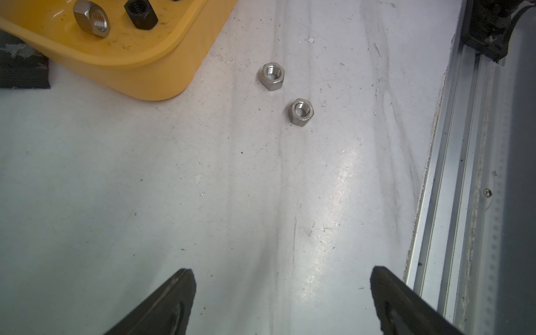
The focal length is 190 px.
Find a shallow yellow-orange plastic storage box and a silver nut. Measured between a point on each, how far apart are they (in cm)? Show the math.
Shallow yellow-orange plastic storage box: at (146, 63), depth ≈ 12.5 cm
Silver nut: at (300, 110), depth ≈ 20.5 cm
Difference across the image ≈ 11.4 cm
Depth difference = 20.5 − 12.5 = 8.0 cm
Straight-line distance = √(difference across the image² + depth difference²) = √(11.4² + 8.0²) = 13.9 cm
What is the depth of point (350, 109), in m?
0.22
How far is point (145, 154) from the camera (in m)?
0.17
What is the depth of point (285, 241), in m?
0.18
